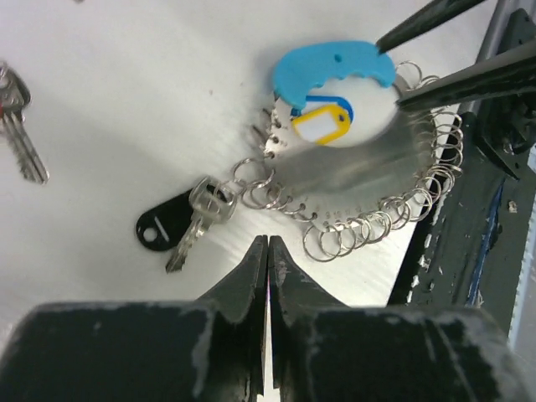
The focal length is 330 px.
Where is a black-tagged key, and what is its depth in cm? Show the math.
Position in the image: (180, 222)
Endpoints: (138, 240), (192, 213)
Apparent size = sqrt((192 - 138)^2 + (240 - 213)^2) = 60 px
Actual size: about 2.8 cm
Depth = focal length * actual size / apparent size = 330 * 2.8 / 60 = 15.4 cm
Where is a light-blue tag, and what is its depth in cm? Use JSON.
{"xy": [335, 65], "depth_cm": 21.7}
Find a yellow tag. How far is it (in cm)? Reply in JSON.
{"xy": [321, 126], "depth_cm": 21.0}
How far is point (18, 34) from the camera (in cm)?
14.5
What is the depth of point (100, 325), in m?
0.032
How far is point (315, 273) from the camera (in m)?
0.196
